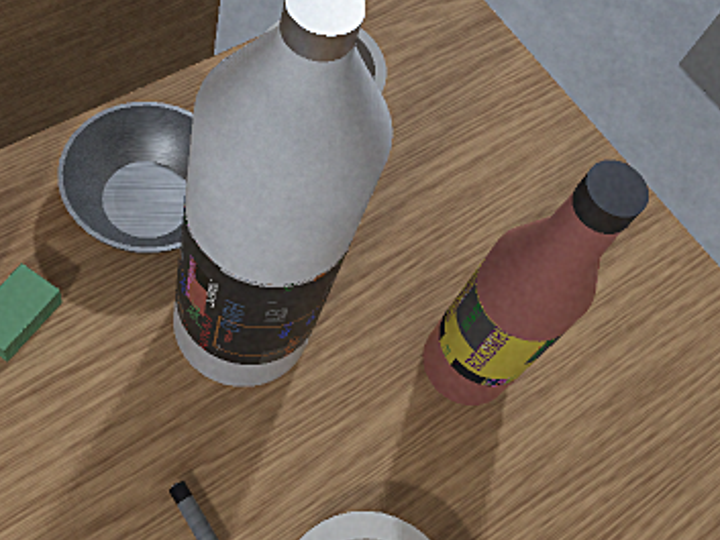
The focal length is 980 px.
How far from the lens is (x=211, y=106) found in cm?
40.3

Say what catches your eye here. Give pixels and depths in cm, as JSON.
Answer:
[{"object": "battery", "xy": [194, 518], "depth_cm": 56.2}, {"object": "bowl", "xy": [129, 176], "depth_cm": 65.2}]

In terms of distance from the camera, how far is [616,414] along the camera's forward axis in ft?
2.152

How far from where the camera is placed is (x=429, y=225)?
68.9 centimetres

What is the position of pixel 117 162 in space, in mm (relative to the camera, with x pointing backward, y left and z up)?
(-651, 164, 73)

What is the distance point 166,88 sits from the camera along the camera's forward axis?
0.692 meters

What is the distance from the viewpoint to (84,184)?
2.072 feet

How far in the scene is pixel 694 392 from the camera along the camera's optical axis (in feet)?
2.215

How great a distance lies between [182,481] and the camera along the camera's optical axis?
570mm

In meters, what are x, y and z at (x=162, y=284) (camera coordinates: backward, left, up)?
(-0.629, 0.128, -0.009)

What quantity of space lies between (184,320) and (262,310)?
0.279 feet

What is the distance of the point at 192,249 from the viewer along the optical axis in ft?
1.596
